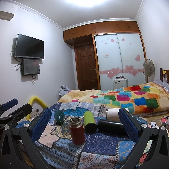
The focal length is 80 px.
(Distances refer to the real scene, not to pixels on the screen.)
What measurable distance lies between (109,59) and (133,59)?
0.720 m

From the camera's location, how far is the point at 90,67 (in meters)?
2.986

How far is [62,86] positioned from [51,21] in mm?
1989

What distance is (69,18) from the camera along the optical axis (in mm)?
1755

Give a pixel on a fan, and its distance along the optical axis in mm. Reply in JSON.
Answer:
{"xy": [149, 68], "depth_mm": 1387}

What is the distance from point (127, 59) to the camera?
1984mm

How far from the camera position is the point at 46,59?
168.5 cm

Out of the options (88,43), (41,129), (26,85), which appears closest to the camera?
(41,129)

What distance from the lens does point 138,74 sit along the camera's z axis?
1938 millimetres

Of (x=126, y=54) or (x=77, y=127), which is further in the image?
(x=126, y=54)

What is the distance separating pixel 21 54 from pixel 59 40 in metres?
1.536

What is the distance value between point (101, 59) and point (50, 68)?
142.0cm

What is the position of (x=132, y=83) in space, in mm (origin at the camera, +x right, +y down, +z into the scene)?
(1391, -31, 2030)

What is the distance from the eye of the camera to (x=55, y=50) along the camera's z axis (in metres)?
2.041

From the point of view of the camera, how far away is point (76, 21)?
195.0 cm

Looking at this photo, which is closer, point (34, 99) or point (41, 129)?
point (41, 129)

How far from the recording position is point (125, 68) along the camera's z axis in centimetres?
205.5

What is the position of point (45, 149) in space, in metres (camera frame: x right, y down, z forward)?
(-0.184, 0.301, 0.247)
